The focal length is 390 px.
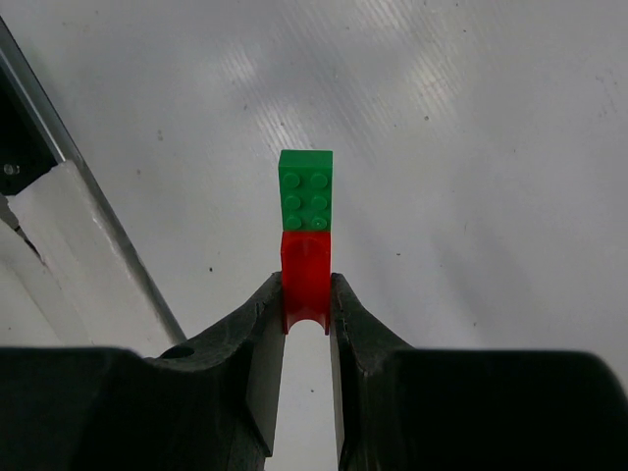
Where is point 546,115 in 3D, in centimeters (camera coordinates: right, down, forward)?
(15.1, -8.0, 25.8)

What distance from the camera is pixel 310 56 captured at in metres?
0.289

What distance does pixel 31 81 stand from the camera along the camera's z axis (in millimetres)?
357

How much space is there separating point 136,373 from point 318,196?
3.37 inches

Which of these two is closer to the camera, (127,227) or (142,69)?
(142,69)

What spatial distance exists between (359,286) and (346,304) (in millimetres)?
207

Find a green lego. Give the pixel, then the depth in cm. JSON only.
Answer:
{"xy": [305, 189], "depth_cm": 11.5}

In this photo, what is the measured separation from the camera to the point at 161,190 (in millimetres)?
342

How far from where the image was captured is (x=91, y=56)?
336 millimetres

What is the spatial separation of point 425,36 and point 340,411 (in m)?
0.290

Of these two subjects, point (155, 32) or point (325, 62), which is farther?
point (155, 32)

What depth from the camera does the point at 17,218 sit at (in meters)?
0.383

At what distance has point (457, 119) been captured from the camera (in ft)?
0.892

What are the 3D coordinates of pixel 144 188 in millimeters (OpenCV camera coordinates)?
(-159, -40, 346)

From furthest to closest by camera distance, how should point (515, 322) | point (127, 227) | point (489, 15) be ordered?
1. point (127, 227)
2. point (515, 322)
3. point (489, 15)

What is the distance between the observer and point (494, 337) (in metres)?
0.291

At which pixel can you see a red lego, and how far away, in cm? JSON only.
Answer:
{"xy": [305, 273], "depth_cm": 12.3}

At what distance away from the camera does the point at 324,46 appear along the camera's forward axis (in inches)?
11.25

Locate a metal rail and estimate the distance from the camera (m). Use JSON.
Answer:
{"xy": [104, 209], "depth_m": 0.360}

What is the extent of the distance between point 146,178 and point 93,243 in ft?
0.286
